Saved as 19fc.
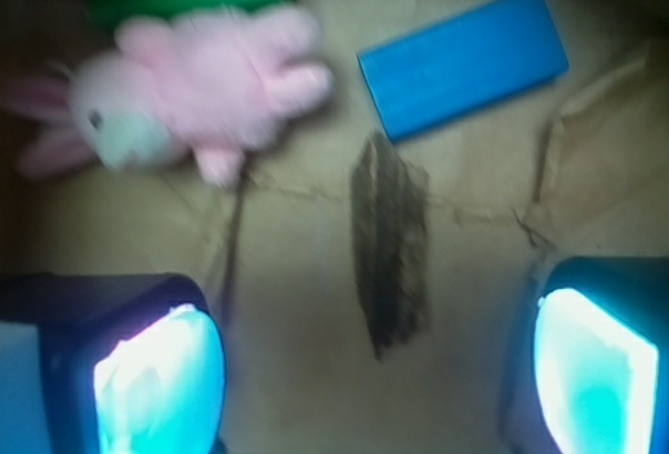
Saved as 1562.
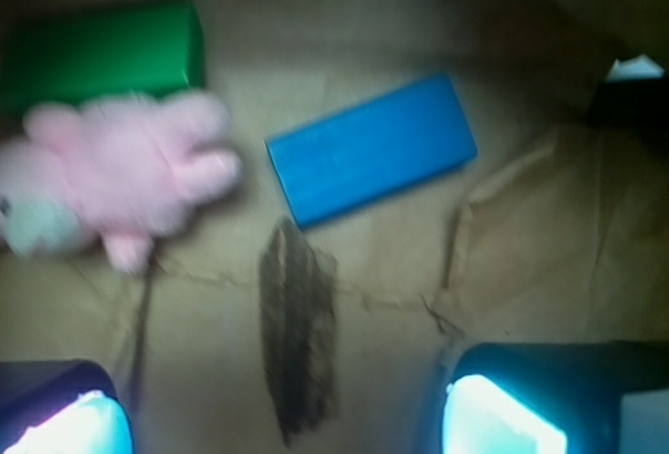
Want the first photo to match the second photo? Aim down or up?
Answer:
Up.
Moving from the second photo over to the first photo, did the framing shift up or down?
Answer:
Down.
